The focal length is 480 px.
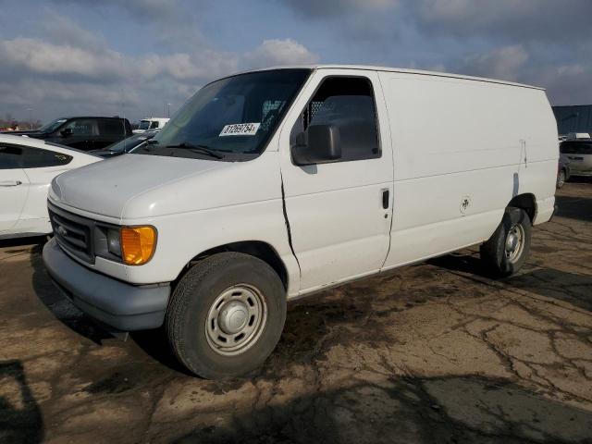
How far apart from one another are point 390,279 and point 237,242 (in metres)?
2.73

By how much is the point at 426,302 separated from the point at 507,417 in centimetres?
192

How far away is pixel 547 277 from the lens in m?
5.63

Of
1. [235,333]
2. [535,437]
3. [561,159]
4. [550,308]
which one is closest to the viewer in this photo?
[535,437]

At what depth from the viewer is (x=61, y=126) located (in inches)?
503

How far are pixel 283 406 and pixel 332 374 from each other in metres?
0.51

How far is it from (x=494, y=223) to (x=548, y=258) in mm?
1975

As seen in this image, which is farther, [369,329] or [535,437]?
[369,329]

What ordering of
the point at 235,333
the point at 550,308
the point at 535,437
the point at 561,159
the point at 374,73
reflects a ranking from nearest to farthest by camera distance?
1. the point at 535,437
2. the point at 235,333
3. the point at 374,73
4. the point at 550,308
5. the point at 561,159

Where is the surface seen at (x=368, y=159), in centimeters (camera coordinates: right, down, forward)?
(57, -49, 373)

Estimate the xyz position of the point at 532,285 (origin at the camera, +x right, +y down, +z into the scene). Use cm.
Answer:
(263, 71, 532)

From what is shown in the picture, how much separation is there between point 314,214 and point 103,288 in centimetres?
148

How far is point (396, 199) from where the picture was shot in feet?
12.9

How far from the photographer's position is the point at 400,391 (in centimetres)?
315

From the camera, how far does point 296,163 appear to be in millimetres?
3297

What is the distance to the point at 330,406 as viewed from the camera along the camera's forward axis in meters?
2.97

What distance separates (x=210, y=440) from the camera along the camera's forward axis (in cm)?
265

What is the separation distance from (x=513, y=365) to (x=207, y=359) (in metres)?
2.22

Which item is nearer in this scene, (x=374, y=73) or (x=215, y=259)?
(x=215, y=259)

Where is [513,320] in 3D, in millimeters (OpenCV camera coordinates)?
(1983, 897, 4352)

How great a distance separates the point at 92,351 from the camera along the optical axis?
12.1 feet

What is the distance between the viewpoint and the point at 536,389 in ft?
10.5

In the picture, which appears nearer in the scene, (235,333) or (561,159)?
(235,333)
